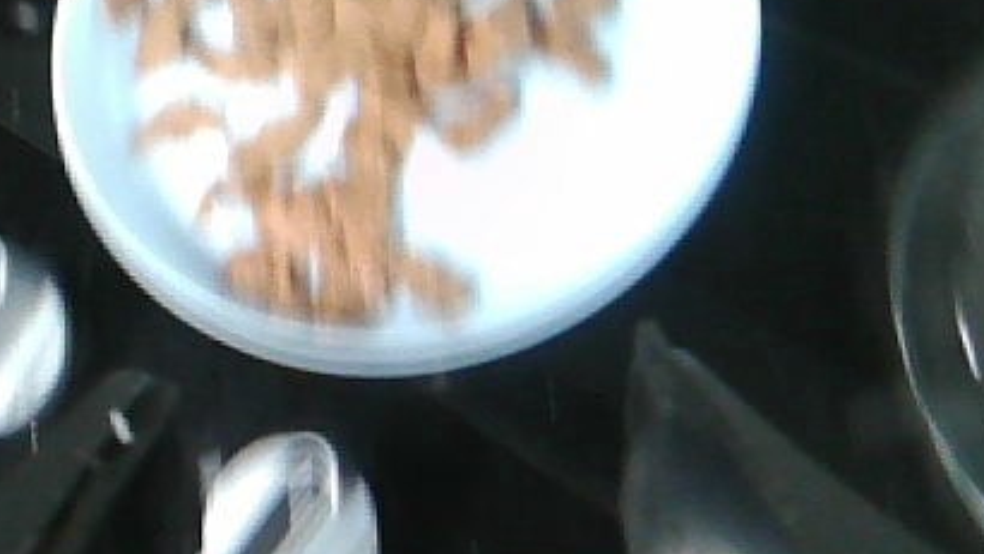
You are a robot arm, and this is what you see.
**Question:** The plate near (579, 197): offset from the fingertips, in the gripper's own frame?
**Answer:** right 0.047 metres, down 0.050 metres, forward 0.175 metres

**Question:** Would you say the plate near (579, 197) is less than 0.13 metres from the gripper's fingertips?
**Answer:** nope

